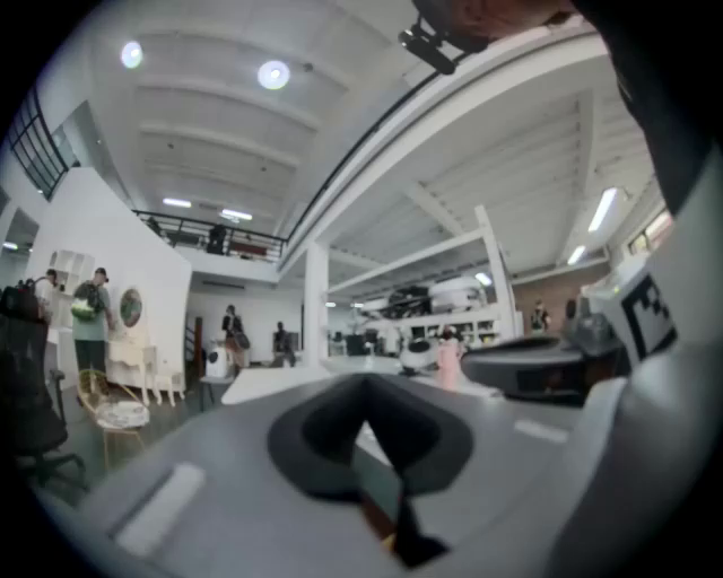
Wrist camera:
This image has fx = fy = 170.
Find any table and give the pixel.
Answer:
x=276, y=382
